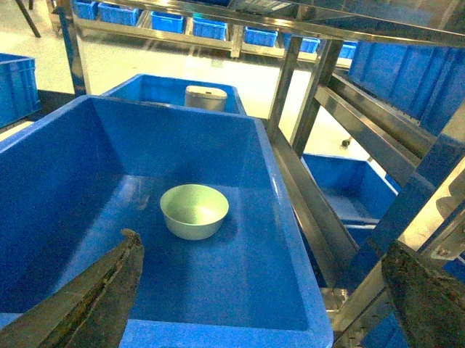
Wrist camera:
<question>Width of the green bowl please. (in centimeters)</question>
<answer>For the green bowl, the width is 11.5cm.</answer>
<question>For the crate and the green bowl, which is farther from the camera?</question>
<answer>Between the crate and the green bowl, the more distant from the lens is the green bowl.</answer>
